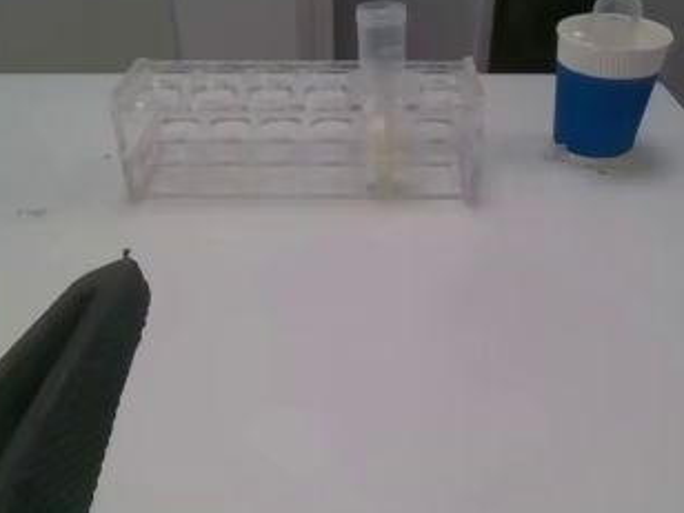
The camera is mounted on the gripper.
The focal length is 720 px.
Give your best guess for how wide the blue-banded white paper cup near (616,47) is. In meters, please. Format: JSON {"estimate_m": 0.064}
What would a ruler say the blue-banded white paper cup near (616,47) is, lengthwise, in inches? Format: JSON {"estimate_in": 3.7}
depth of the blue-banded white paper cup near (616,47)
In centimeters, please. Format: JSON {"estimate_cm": 47.7}
